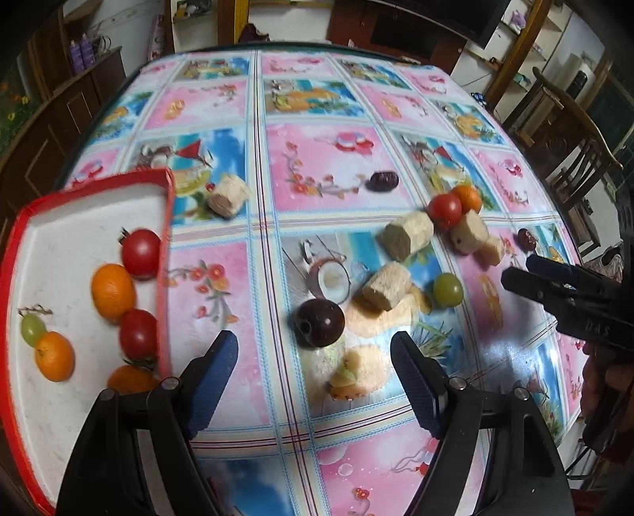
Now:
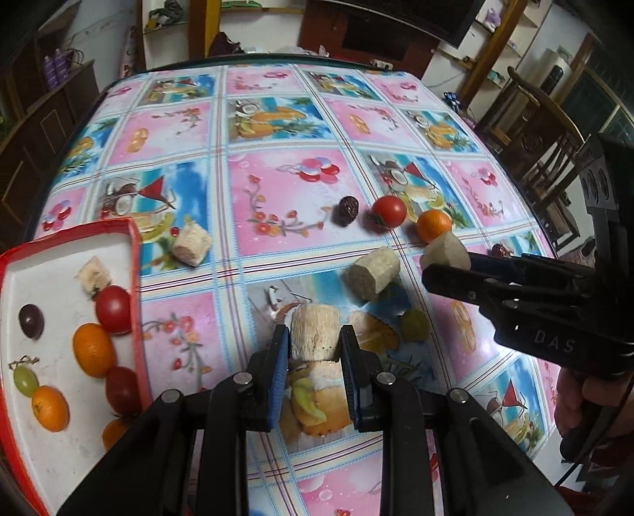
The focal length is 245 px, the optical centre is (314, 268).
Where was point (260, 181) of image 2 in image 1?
[297, 148]
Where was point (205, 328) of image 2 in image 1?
[235, 276]
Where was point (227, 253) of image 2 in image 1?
[263, 208]
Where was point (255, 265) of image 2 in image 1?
[291, 219]
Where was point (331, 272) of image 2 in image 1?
[366, 232]
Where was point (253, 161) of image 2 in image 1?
[290, 131]
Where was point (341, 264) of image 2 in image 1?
[376, 226]
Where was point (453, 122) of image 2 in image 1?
[481, 115]
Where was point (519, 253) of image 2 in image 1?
[543, 242]
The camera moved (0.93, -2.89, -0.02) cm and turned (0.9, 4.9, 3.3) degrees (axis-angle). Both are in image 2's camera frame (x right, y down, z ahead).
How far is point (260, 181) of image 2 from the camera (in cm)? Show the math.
Same point in image 1: (297, 148)
Lens distortion: too large to triangulate
Depth ≈ 20.9 cm
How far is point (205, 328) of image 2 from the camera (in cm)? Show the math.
Same point in image 1: (235, 276)
Lens distortion: too large to triangulate
Depth ≈ 14.8 cm
